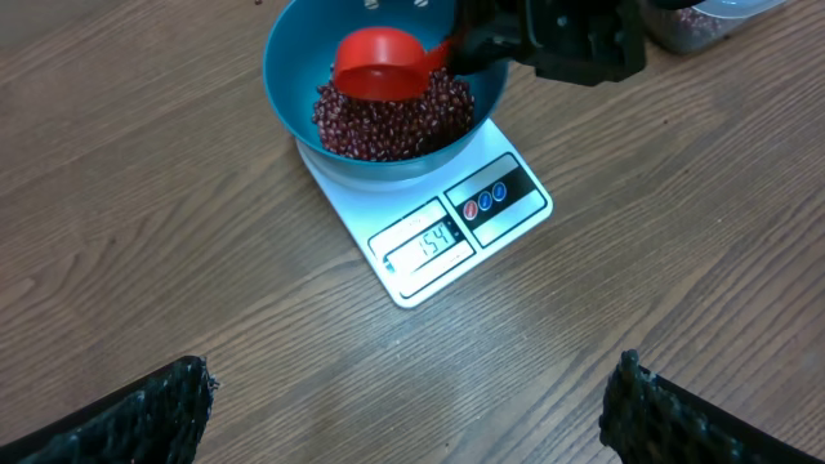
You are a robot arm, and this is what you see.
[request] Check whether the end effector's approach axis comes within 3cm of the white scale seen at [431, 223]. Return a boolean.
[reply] False
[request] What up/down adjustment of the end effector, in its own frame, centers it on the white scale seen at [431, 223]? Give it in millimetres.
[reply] 68mm down.
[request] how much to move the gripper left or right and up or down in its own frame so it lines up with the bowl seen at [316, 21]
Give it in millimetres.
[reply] 73mm left / 77mm up.
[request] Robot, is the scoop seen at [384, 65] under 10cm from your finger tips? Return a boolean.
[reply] False
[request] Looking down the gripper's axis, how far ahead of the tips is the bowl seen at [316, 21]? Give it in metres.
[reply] About 0.280m.
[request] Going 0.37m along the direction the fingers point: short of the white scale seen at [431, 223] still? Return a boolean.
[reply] False
